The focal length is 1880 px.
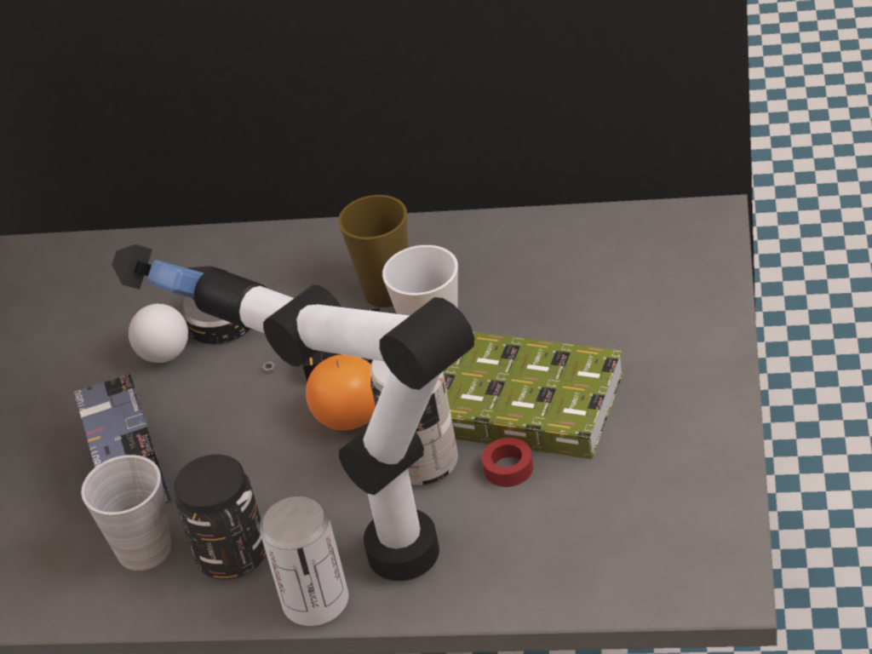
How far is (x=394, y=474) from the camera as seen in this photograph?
1759mm

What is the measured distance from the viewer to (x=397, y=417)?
1662mm

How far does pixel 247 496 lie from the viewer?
1833 millimetres

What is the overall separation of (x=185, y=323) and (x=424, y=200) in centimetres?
45.0

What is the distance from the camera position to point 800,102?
136.98 inches

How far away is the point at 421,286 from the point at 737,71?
49.1cm

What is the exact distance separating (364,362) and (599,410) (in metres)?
0.255

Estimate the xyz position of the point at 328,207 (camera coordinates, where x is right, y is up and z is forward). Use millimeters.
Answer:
(-141, 157, 2463)

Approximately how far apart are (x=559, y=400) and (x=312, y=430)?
0.271 meters

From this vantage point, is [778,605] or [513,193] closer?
[513,193]

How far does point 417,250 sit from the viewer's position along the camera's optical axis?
2078 mm

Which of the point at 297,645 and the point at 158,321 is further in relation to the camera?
the point at 158,321

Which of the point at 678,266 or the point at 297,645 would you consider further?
the point at 678,266

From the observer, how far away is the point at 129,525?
1848 millimetres

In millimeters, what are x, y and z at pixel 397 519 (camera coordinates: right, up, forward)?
(-37, -185, 1808)

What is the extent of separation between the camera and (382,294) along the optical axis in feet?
7.015

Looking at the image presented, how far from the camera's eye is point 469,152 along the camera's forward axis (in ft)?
7.823
